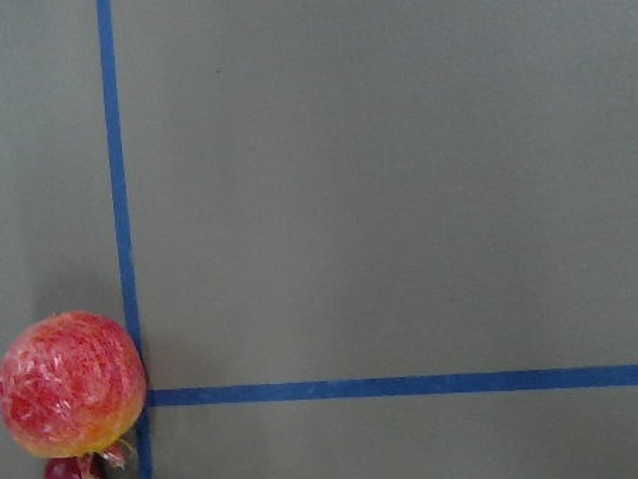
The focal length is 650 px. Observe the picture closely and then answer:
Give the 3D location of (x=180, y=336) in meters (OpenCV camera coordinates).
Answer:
(-0.082, 0.058, 0.389)

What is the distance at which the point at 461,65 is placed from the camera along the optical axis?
0.35 metres

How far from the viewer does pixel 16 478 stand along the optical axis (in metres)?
0.42

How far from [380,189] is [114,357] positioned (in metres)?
0.17

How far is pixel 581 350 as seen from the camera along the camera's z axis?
32.1 cm

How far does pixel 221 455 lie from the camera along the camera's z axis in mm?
377

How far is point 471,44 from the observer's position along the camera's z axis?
346 millimetres

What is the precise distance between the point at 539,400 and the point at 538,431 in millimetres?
16

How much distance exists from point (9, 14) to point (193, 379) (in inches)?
10.70

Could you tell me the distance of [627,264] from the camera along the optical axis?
0.32 m

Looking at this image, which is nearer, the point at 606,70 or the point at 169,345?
the point at 606,70

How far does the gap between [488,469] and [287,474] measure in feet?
0.36

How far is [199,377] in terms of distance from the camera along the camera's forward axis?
0.38 meters

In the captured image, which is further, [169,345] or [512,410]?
[169,345]

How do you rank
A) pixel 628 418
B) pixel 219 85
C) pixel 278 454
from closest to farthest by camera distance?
pixel 628 418 < pixel 278 454 < pixel 219 85

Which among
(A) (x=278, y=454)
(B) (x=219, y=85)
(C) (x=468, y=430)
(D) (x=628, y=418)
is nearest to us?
(D) (x=628, y=418)

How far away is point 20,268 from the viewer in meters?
0.43

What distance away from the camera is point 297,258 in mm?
369

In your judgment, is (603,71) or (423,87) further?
(423,87)

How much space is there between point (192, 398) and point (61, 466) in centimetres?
8.5

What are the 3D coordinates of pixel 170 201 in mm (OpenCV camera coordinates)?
(-89, -22, 396)

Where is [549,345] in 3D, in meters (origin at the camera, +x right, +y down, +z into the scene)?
(0.116, 0.053, 0.326)

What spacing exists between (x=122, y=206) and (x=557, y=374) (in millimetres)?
269
